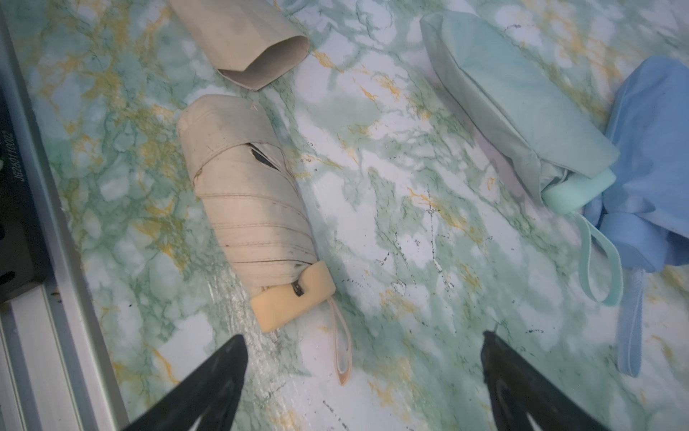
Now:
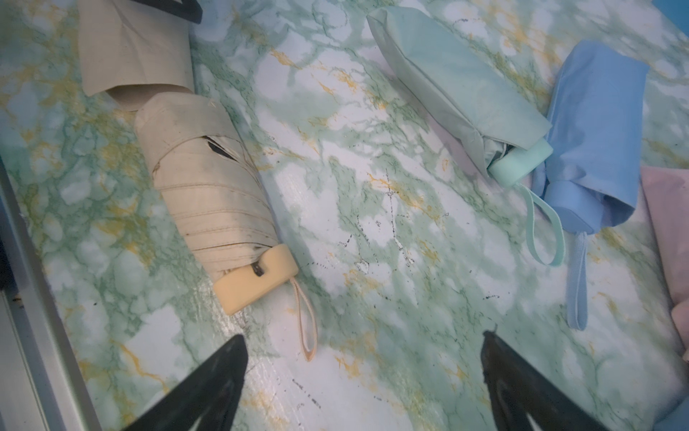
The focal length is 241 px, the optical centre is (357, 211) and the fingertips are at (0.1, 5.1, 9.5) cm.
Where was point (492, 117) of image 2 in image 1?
[553, 139]
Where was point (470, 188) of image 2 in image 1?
[516, 210]
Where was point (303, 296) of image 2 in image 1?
[340, 317]
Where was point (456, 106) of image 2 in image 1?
[512, 124]
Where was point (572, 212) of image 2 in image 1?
[634, 249]
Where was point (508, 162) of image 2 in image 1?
[566, 189]
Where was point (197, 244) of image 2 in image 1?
[237, 256]
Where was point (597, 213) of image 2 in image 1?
[661, 251]
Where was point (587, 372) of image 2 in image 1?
[636, 422]
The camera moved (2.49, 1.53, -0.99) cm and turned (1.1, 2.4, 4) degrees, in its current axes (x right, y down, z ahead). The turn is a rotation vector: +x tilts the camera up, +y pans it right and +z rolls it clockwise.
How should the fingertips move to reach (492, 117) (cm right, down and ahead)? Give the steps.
Match in image 1: (553, 139)
Lens distortion: small
With the camera's turn undone = (553, 139) rotated by (-1.1, -2.4, -4) degrees = (531, 134)
Disparity in x = 531 - 492 = 39 px
Pixels from centre = 531 - 357 = 174 px
Depth = (focal length · move right - pixels from centre · move ahead) / disparity = (241 · 2.49 - 174 · (-0.99)) / 39 = (600.09 - (-172.26)) / 39 = 772.35 / 39 = 19.8 cm
Right of the camera ≈ 11.0 cm
Down from the camera ≈ -7.1 cm
From the fingertips = (right, down, depth) - fingertips = (11.0, -7.1, 19.8) - (0.1, 5.1, 9.5) = (10.9, -12.2, 10.3) cm
Between the fingers? no
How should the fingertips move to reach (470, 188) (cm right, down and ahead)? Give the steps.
Match in image 1: (516, 210)
Lens distortion: small
With the camera's turn undone = (516, 210) rotated by (-1.1, -2.4, -4) degrees = (502, 204)
Disparity in x = 502 - 470 = 32 px
Pixels from centre = 502 - 357 = 145 px
Depth = (focal length · move right - pixels from centre · move ahead) / disparity = (241 · 2.49 - 145 · (-0.99)) / 32 = (600.09 - (-143.55)) / 32 = 743.64 / 32 = 23.2 cm
Right of the camera ≈ 10.8 cm
Down from the camera ≈ -2.0 cm
From the fingertips = (right, down, depth) - fingertips = (10.8, -2.0, 23.2) - (0.1, 5.1, 9.5) = (10.7, -7.1, 13.7) cm
Between the fingers? no
